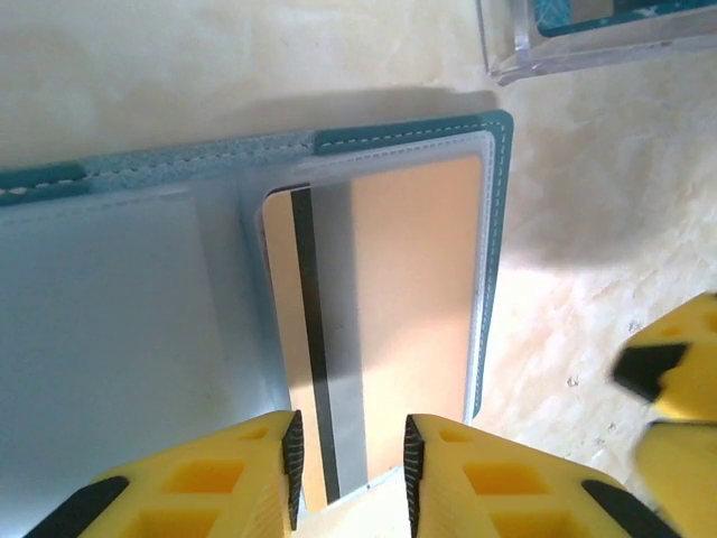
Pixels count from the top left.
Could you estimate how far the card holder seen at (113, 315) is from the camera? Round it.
Maybe 3 in.
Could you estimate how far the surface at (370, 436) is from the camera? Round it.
Maybe 5 in.
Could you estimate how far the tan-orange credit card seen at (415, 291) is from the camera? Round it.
Maybe 4 in.
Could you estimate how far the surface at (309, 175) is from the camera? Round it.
Maybe 3 in.
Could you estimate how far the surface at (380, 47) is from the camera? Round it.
Maybe 4 in.
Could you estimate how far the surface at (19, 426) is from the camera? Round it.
Maybe 3 in.
